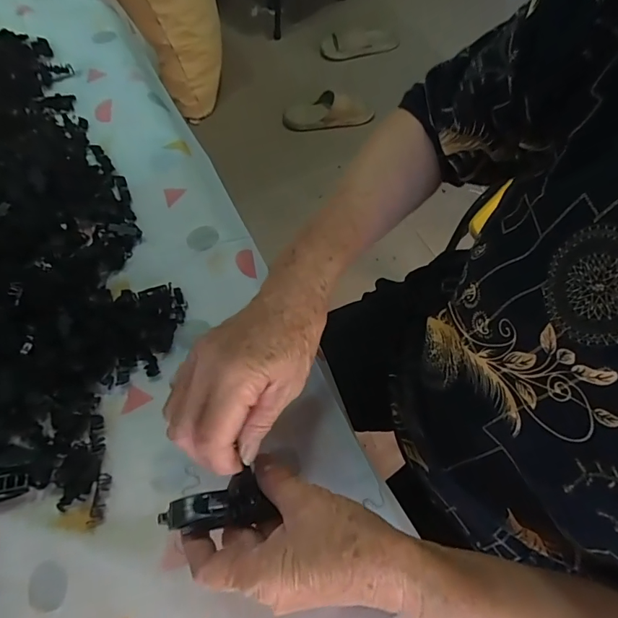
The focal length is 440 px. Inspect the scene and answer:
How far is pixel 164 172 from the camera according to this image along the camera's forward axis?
502 millimetres

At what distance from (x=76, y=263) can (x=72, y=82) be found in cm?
27.3

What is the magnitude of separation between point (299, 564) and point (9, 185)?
44.4 centimetres

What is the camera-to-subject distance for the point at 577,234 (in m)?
0.225

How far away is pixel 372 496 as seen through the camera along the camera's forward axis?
350mm

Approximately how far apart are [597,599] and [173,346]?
365 millimetres

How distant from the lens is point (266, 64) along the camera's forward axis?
136.2 cm

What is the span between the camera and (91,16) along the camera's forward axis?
2.037 feet

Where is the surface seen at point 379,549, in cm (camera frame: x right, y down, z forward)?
(4.1, 13.5, 25.1)

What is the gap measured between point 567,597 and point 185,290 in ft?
1.231

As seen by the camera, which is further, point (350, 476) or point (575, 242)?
point (350, 476)

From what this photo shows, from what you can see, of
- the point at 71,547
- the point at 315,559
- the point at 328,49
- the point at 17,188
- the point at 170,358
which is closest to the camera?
the point at 315,559

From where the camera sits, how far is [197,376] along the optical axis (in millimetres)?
275

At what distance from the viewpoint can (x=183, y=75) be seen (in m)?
1.232

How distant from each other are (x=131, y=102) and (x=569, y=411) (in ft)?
1.851

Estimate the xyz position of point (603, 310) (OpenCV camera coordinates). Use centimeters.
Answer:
(15.1, 0.1, 21.3)

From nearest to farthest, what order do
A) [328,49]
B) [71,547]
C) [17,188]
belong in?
1. [71,547]
2. [17,188]
3. [328,49]

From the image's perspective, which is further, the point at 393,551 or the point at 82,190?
the point at 82,190

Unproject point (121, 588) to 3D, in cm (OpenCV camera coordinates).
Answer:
(-13.2, 19.9, 33.4)

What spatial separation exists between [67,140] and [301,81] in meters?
1.065

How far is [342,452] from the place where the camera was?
0.360m

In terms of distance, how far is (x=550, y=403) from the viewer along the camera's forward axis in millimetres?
259

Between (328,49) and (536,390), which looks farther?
(328,49)
